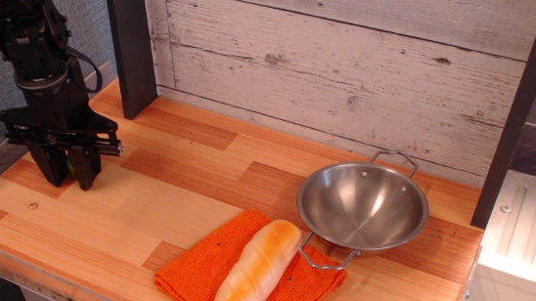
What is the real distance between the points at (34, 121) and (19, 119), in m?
0.02
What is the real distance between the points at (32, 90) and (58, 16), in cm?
5.7
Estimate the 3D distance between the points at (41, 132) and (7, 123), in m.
0.03
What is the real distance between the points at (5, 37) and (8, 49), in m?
0.008
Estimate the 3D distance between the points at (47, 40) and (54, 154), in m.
0.12
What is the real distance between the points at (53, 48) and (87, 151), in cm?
8.7
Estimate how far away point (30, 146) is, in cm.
49.1
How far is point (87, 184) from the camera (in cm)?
51.2
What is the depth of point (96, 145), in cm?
48.8
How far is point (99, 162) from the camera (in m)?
0.52
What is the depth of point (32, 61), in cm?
43.0
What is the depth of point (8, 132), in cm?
50.3
